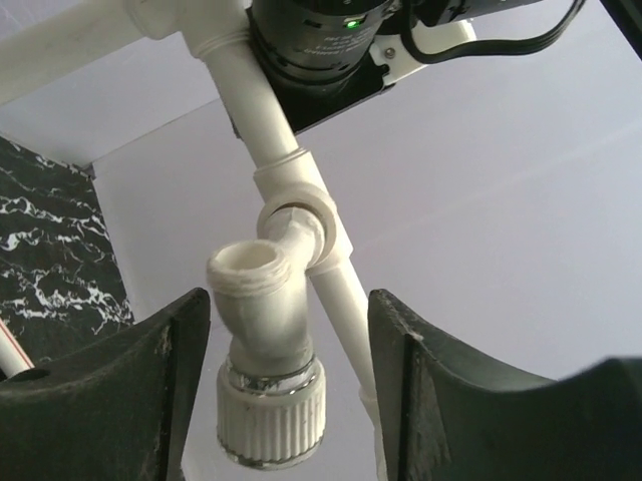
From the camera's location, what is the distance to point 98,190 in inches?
32.50

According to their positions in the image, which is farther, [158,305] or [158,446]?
[158,305]

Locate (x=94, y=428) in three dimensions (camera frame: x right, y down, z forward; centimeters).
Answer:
(-3.5, 2.9, 6.5)

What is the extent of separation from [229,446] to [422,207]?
0.64 meters

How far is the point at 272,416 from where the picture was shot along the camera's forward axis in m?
0.13

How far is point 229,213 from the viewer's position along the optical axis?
780mm

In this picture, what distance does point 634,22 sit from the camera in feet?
6.44

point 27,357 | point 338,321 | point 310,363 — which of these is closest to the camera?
point 310,363

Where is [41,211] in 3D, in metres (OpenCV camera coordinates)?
(-0.413, -0.042, 0.627)

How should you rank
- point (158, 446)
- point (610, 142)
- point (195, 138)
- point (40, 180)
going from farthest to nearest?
point (195, 138)
point (610, 142)
point (40, 180)
point (158, 446)

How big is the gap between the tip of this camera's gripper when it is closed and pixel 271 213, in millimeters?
64

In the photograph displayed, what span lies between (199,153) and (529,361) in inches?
26.13

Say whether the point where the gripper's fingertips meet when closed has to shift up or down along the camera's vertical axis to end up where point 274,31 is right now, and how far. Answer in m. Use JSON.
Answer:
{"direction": "up", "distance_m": 0.103}

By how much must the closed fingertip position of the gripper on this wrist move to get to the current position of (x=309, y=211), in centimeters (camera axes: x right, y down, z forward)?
(0.6, -3.2, 5.1)

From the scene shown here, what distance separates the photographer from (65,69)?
21.3 cm

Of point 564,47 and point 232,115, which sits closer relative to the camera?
point 232,115

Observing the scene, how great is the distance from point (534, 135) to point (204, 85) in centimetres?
57.5

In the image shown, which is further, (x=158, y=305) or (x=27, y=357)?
(x=158, y=305)

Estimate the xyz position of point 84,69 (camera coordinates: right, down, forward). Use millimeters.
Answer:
(-355, -257, 641)

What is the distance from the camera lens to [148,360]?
88mm

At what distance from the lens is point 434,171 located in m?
0.74

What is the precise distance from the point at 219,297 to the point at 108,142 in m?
0.84

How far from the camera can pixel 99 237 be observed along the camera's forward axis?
29.54 inches

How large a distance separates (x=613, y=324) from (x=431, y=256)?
0.28 meters

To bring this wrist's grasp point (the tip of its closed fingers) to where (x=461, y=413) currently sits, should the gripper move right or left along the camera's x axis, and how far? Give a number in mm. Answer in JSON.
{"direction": "right", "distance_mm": 31}

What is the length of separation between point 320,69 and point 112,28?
10.3 cm

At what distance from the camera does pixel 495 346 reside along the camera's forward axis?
0.68 meters
